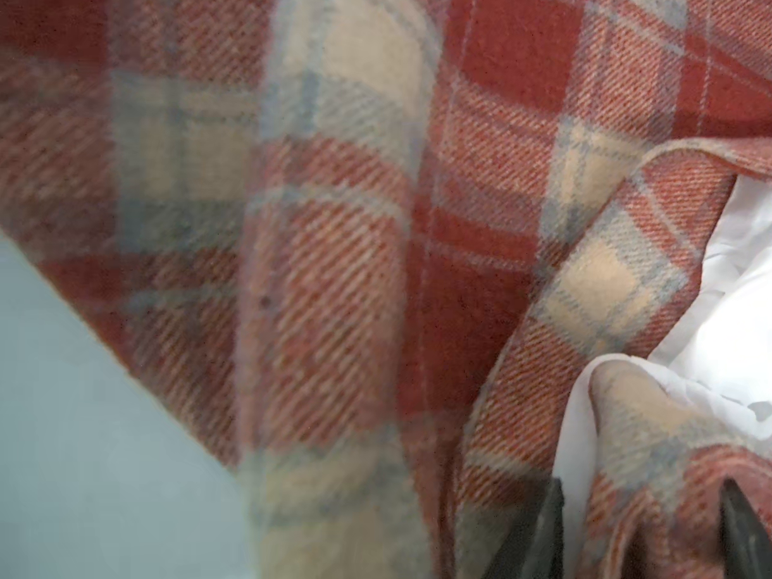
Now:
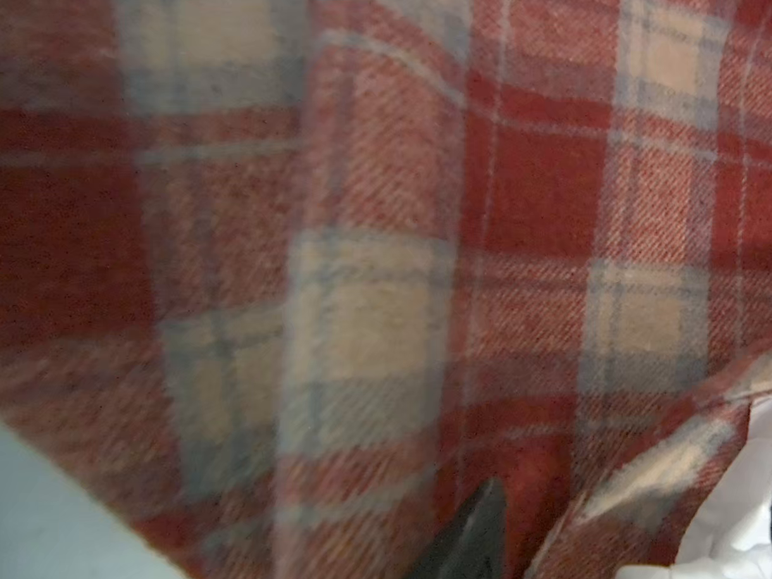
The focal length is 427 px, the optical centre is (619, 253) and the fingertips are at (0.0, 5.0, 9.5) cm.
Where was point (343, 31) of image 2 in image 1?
out of view
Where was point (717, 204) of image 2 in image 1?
[681, 94]
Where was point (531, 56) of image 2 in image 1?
out of view
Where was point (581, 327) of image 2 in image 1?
[547, 176]
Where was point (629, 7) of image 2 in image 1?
out of view
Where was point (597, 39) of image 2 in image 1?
out of view
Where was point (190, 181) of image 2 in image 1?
out of view
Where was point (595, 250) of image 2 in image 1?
[565, 107]
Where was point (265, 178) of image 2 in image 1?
out of view
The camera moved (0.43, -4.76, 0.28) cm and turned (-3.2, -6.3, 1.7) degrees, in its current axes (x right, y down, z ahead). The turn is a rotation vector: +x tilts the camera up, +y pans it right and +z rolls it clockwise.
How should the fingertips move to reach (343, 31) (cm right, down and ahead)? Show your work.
In image 1: out of view, so can't triangulate
Depth by eye ≈ 8.8 cm
Right of the camera ≈ -5.7 cm
Down from the camera ≈ -4.3 cm
Offset = (right, down, depth) − fingertips = (-5.7, -4.3, 8.8) − (0.0, 5.0, 9.5) = (-5.7, -9.3, -0.7) cm
Between the fingers? no
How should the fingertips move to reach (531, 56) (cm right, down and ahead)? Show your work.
In image 1: out of view, so can't triangulate
Depth by eye ≈ 12.6 cm
Right of the camera ≈ -2.6 cm
Down from the camera ≈ -5.5 cm
Offset = (right, down, depth) − fingertips = (-2.6, -5.5, 12.6) − (0.0, 5.0, 9.5) = (-2.6, -10.5, 3.1) cm
Between the fingers? no
